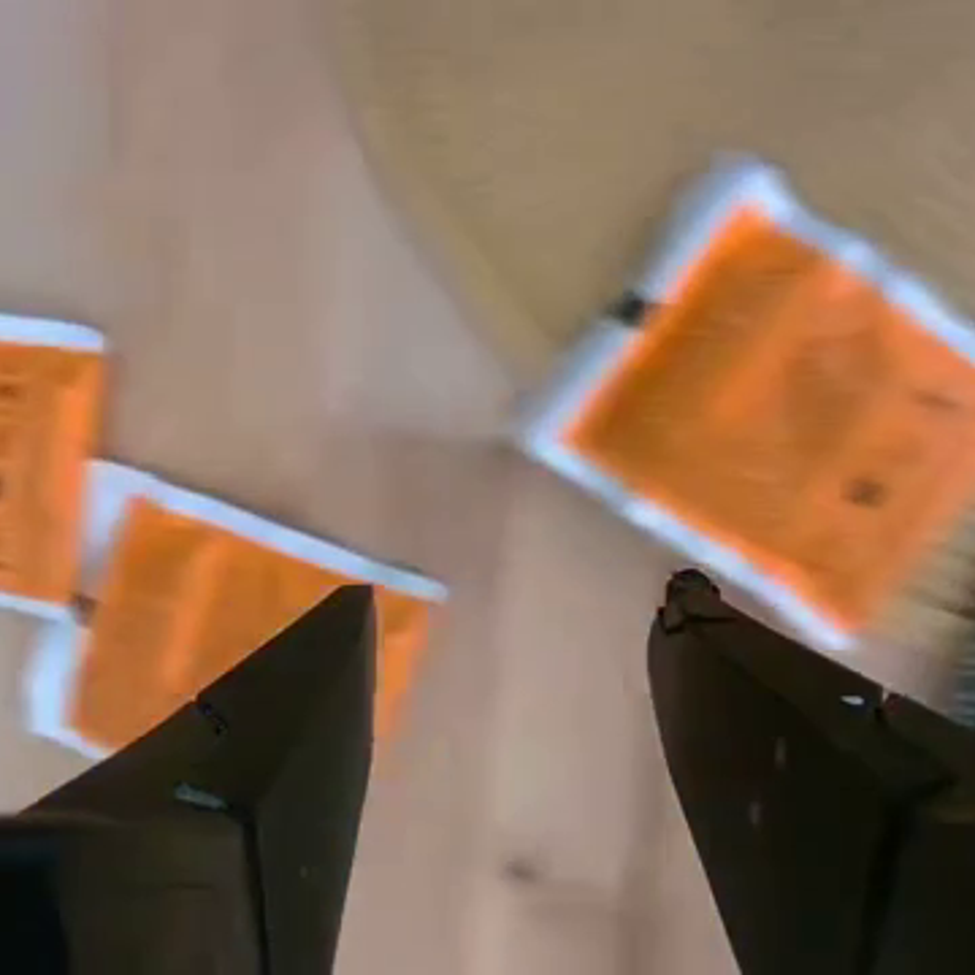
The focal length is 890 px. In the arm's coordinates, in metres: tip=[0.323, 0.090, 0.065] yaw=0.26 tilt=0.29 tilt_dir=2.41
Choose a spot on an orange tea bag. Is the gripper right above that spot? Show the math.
Orange tea bag: at (784, 410)
Spot straight below the gripper: (553, 531)
Offset right in the picture ≈ 0.043 m
Offset up in the picture ≈ 0.025 m
Picture right, in the arm's axes = (cos(yaw), sin(yaw)) = (cos(0.26), sin(0.26)) = (0.966, 0.257)
Picture up, in the arm's axes = (-sin(yaw), cos(yaw)) = (-0.257, 0.966)
Move = offset right × picture right + offset up × picture up = 0.043 × (0.966, 0.257) + 0.025 × (-0.257, 0.966) = (0.035, 0.035) m
Target = tip + move = (0.323, 0.090) + (0.035, 0.035) = (0.358, 0.125) m
Length of the move = √(0.035² + 0.035²) = 0.049 m
Lined up (within 0.02 m)? 0.049 ≥ 0.02, so no
